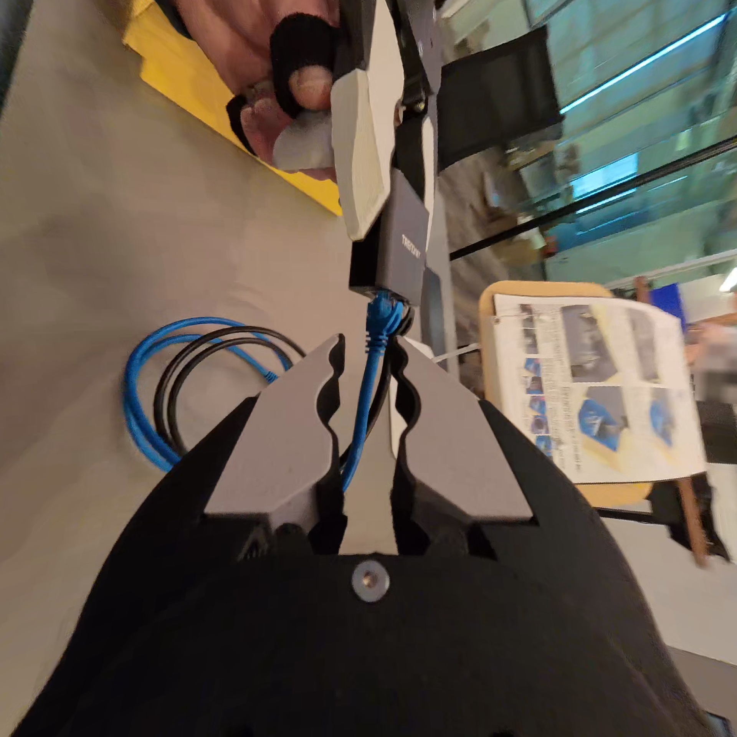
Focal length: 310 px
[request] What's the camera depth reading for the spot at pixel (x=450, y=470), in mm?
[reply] 72 mm
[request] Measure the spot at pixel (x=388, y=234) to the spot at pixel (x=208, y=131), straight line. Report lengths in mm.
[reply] 339 mm
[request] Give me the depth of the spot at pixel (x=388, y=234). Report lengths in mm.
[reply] 133 mm
